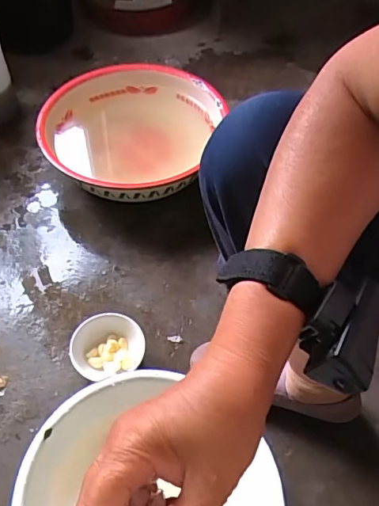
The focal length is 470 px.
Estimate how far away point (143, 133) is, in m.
0.872
